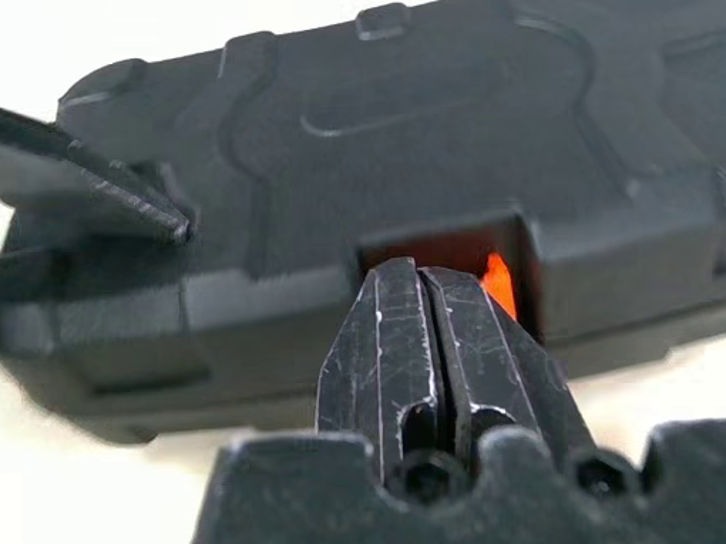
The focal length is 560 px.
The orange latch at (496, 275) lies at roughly 0.12 metres from the camera.
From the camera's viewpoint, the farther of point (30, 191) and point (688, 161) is point (30, 191).
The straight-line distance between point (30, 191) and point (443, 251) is 0.10 metres.
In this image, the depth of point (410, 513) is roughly 0.04 metres.
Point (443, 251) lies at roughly 0.12 metres from the camera.
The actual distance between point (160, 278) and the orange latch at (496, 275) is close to 0.08 metres.
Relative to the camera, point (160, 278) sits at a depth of 0.13 metres.
